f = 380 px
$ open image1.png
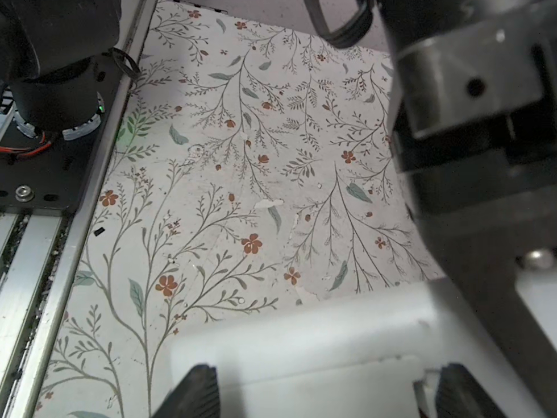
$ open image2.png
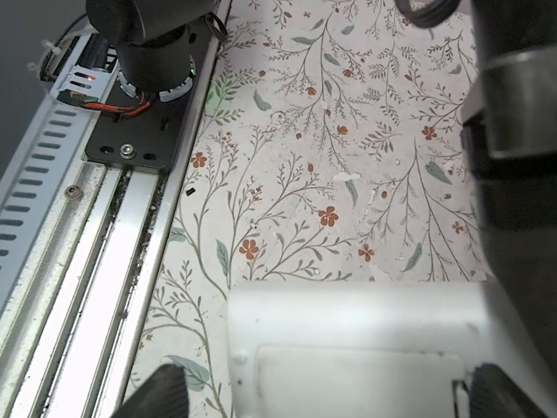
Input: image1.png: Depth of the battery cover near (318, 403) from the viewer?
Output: Somewhere near 4.1 in.
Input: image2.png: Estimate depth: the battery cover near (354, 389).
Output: Maybe 4.2 in.
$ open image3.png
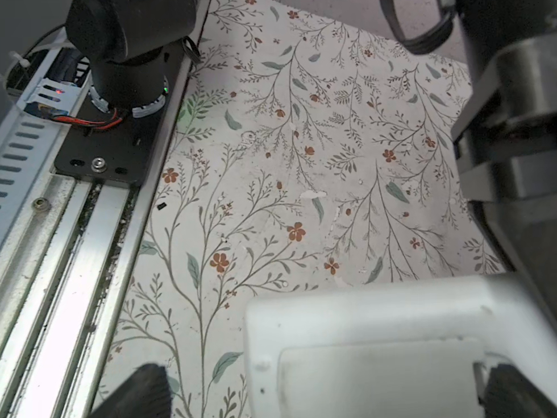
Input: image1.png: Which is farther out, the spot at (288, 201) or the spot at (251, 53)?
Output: The spot at (251, 53), I'd say.
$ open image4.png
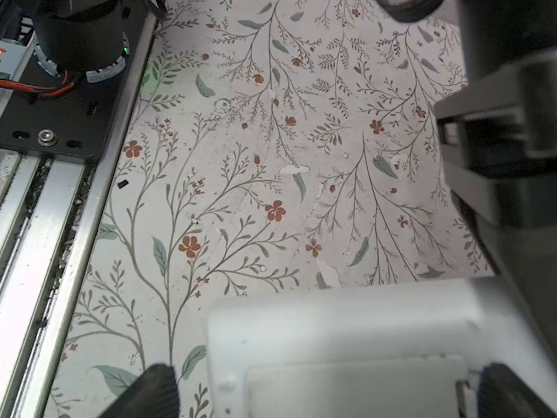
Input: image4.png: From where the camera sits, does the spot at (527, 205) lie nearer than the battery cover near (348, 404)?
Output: Yes.
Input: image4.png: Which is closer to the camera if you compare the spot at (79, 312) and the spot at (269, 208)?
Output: The spot at (79, 312) is nearer.
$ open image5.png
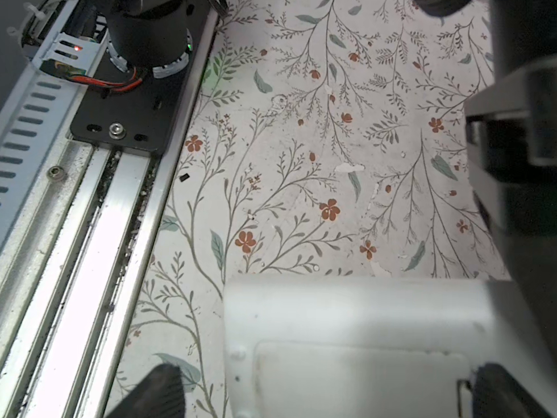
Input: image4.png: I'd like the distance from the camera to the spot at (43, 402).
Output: 10.3 in or so.
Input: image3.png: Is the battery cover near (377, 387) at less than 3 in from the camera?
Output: No.
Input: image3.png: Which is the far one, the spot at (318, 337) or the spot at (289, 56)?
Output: The spot at (289, 56).
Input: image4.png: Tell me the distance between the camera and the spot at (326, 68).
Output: It's about 17.1 in away.
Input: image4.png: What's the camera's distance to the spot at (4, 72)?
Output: The spot at (4, 72) sits about 13.1 in away.
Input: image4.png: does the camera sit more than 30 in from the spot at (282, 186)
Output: No.
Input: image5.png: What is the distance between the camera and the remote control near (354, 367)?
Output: About 4.1 in from the camera.
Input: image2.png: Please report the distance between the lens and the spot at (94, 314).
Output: Close to 11.8 in.
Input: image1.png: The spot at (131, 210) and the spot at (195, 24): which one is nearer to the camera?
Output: The spot at (131, 210), I think.
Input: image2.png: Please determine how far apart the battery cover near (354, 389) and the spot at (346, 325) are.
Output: My estimate is 0.6 in.
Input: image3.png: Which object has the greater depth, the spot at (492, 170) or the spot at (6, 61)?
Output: The spot at (6, 61) is the more distant one.
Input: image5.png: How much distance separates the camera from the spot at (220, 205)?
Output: Close to 12.6 in.
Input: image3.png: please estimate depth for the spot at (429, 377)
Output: Its depth is about 4.2 in.
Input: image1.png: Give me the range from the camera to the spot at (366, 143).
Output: The camera is 18.3 in from the spot at (366, 143).
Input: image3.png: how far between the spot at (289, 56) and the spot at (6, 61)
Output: approx 11.7 in
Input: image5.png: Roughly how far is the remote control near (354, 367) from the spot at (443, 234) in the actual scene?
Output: It comes to 10.8 in.
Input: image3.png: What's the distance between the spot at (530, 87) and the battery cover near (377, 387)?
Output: It comes to 3.4 in.
